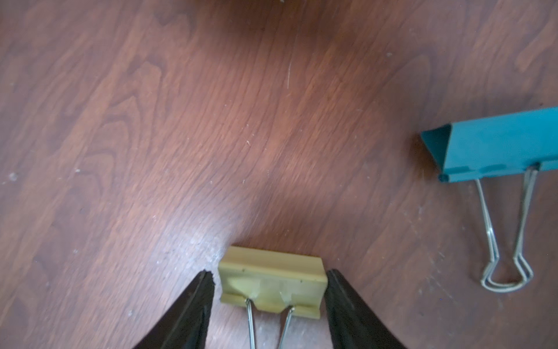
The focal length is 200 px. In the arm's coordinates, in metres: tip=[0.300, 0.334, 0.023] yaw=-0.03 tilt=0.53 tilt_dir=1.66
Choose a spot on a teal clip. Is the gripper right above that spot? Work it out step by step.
Teal clip: pixel (489, 150)
Where the gripper would land: (272, 283)
Offset right in the image ≈ 0.098 m
Offset up in the image ≈ 0.059 m
Image right, in the arm's axes = (cos(yaw), sin(yaw)) = (cos(-0.03), sin(-0.03)) = (1.000, -0.030)
Image up, in the arm's axes = (-sin(yaw), cos(yaw)) = (0.030, 1.000)
Move = offset right * image right + offset up * image up = 0.098 * (1.000, -0.030) + 0.059 * (0.030, 1.000) = (0.100, 0.056) m
New position = tip + move = (0.300, 0.334) + (0.100, 0.056) = (0.400, 0.390) m
Distance to move = sqrt(0.100^2 + 0.056^2) = 0.115 m
Lined up (within 0.02 m)? 0.115 >= 0.02, so no
